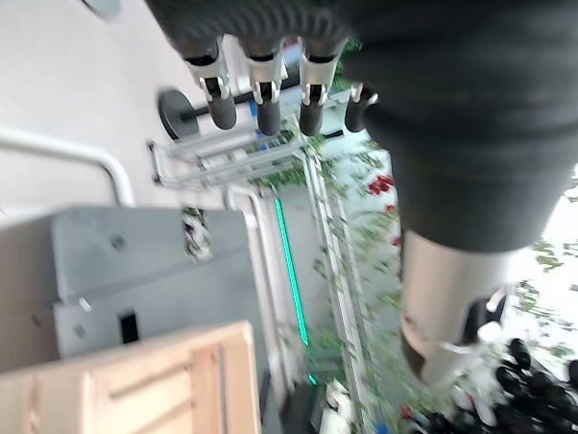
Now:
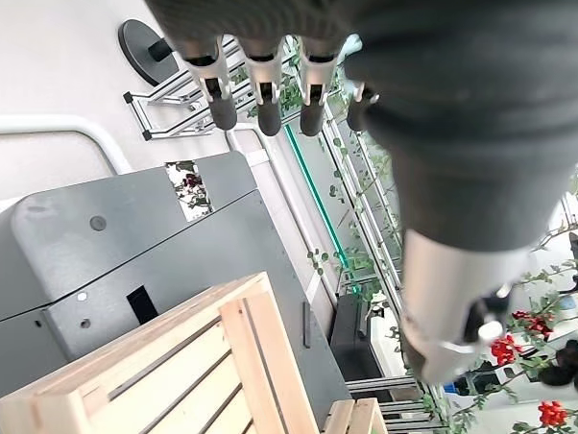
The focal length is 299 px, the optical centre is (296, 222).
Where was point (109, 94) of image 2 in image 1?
[136, 140]
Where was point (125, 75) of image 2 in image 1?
[154, 127]
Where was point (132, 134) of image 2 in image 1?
[144, 177]
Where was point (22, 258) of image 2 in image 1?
[50, 256]
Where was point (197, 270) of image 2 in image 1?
[184, 309]
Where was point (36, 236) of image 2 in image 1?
[67, 240]
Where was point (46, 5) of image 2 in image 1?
[107, 58]
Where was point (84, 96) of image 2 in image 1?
[114, 136]
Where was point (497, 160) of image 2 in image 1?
on the gripper
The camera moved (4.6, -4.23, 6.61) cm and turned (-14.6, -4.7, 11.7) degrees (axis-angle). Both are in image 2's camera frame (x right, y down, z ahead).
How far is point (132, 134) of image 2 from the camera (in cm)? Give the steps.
Same point in image 1: (144, 177)
Lens distortion: small
Corrected for the turn = (144, 177) rotated by (14.6, 4.7, -11.7) degrees = (152, 129)
Parallax in x = 152 - 132 = 20 px
Pixels from centre = 152 - 296 = -144 px
Depth = (focal length × move right - pixels from centre × move ahead) / parallax = (299 × 4.6 - (-144) × 6.61) / 20 = (1375.4 - (-951.84)) / 20 = 2327.24 / 20 = 116.4 cm
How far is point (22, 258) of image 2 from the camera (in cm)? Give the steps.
Same point in image 1: (50, 256)
Lens distortion: small
Corrected for the turn = (50, 256) rotated by (14.6, 4.7, -11.7) degrees = (95, 224)
Parallax in x = 95 - 22 = 73 px
Pixels from centre = 95 - 296 = -201 px
Depth = (focal length × move right - pixels from centre × move ahead) / parallax = (299 × 4.6 - (-201) × 6.61) / 73 = (1375.4 - (-1328.61)) / 73 = 2704.01 / 73 = 37.0 cm
